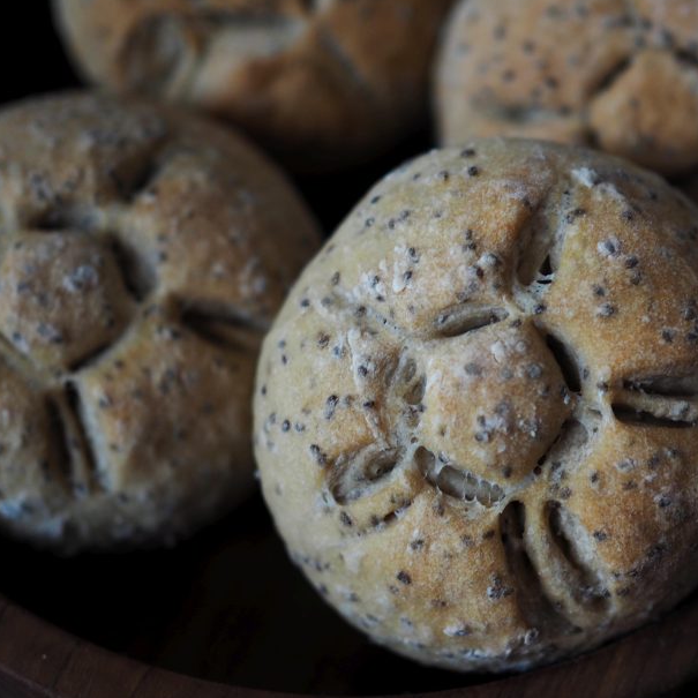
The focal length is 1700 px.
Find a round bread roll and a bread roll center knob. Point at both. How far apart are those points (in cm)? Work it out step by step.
Round bread roll: at (515, 405), depth ~ 28.7 cm
Bread roll center knob: at (495, 400), depth ~ 28.7 cm
Difference in the image plane ~ 0.3 cm
Depth difference = 28.7 - 28.7 = 0.0 cm
Straight-line distance = sqrt(difference in the image plane**2 + depth difference**2) = sqrt(0.3**2 + 0.0**2) = 0.3 cm
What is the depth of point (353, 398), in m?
0.294
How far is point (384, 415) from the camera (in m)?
0.294
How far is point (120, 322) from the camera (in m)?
0.328
